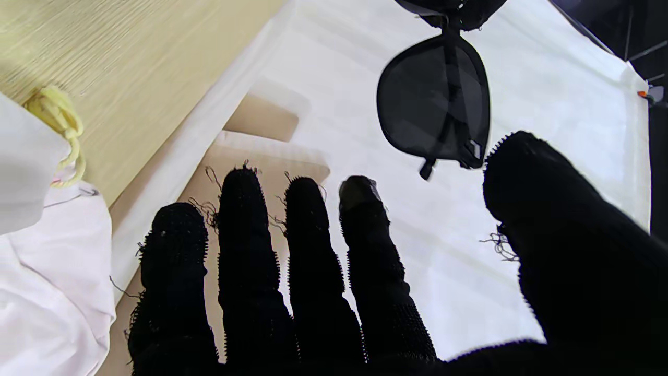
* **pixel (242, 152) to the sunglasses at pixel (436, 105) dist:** 16.8 in.
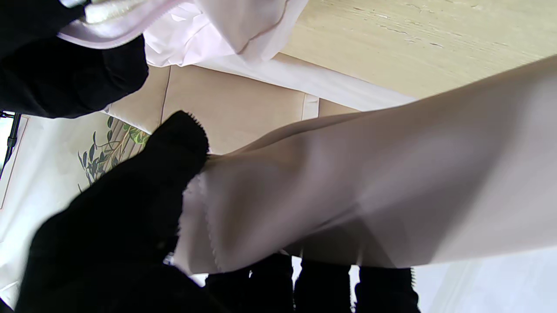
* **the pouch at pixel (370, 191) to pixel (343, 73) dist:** 17.4 in.
